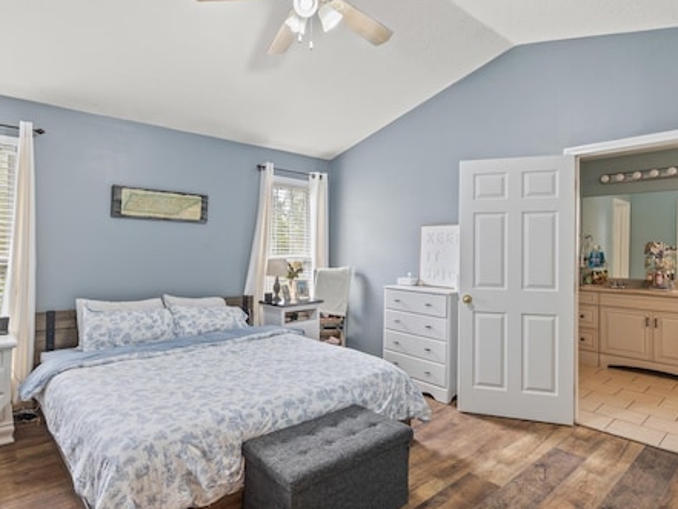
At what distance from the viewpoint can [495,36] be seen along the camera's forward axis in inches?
140

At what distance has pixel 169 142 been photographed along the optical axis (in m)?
3.89

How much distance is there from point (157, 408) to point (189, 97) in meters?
2.66

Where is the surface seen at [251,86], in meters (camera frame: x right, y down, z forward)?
(-0.77, -1.44, 3.53)

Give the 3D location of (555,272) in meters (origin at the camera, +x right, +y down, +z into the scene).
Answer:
(1.67, 0.15, 3.41)

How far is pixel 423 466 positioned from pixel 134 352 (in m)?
2.09

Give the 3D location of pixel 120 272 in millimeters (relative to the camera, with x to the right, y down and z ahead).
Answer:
(-2009, 169, 3570)

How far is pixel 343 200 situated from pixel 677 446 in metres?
3.76

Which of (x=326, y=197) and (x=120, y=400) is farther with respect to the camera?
(x=326, y=197)

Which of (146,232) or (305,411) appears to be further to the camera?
(146,232)

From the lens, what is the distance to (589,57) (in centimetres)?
343

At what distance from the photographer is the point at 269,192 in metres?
4.53

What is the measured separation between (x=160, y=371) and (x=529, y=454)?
2.51 meters

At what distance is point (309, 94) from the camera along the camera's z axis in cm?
383

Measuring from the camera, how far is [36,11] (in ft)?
7.78

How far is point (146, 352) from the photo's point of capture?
9.19ft

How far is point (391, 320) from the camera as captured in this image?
431cm

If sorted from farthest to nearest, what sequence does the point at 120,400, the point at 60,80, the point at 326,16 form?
1. the point at 60,80
2. the point at 326,16
3. the point at 120,400

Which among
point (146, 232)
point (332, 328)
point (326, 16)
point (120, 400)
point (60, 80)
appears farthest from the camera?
point (332, 328)

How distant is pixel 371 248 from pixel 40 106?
3483mm

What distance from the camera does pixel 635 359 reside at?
4.82 metres

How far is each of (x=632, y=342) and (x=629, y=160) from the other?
2.09 meters

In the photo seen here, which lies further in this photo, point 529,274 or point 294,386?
point 529,274
